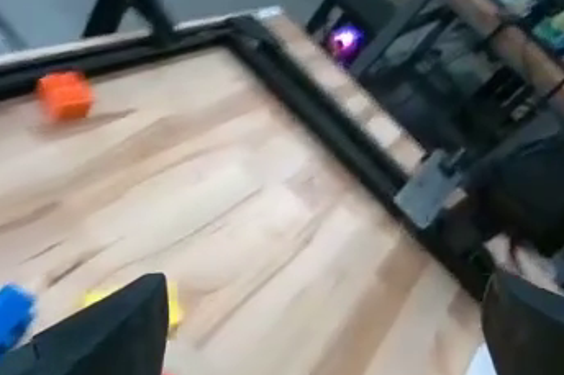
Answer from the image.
1. I want to know the distance between the gripper fingertips and the orange block at [66, 95].
(A) 38.5 cm
(B) 57.6 cm
A
